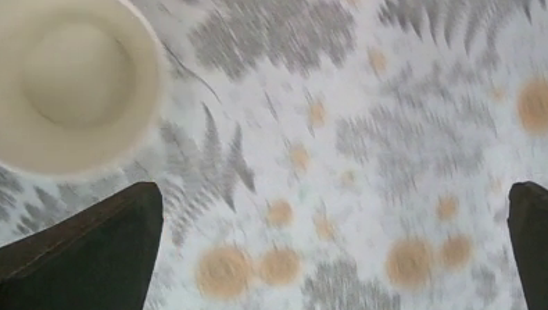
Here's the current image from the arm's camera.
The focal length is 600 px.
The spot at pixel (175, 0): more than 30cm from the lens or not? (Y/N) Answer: Y.
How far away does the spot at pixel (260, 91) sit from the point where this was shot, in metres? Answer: 0.430m.
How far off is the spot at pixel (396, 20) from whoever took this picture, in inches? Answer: 17.6in.
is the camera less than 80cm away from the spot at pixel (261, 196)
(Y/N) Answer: Y.
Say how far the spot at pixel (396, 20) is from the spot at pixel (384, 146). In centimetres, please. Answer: 9.8cm.
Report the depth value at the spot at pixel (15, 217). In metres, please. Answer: 0.406m.
